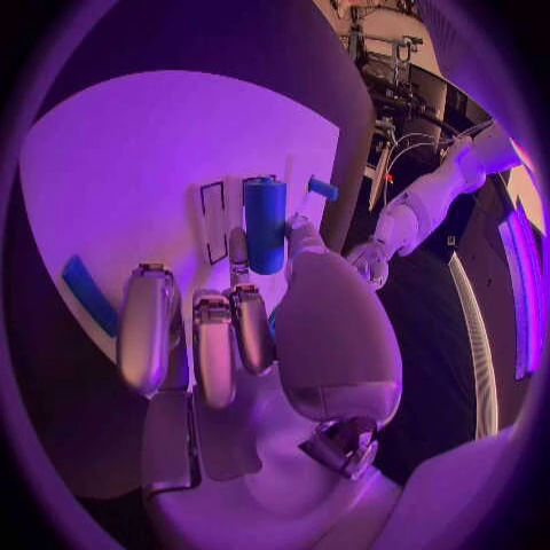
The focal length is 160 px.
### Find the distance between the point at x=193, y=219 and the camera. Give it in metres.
Estimated at 0.112 m.

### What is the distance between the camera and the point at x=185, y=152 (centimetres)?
About 8.5 cm.

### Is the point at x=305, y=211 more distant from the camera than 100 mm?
Yep.

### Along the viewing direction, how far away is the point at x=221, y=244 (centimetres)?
It's roughly 13.1 cm from the lens.

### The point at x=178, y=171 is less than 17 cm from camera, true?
Yep.

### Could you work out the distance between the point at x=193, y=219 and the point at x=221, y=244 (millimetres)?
Estimated: 31 mm.

